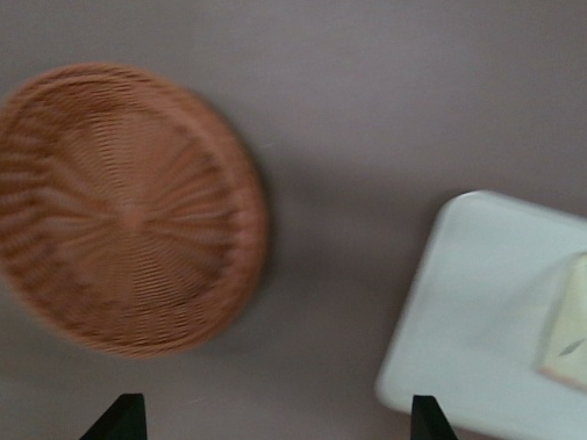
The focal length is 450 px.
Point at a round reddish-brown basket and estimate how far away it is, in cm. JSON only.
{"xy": [122, 209], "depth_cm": 47.8}
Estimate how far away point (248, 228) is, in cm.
43.0
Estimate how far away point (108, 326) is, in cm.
49.3
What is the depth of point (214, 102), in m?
0.448
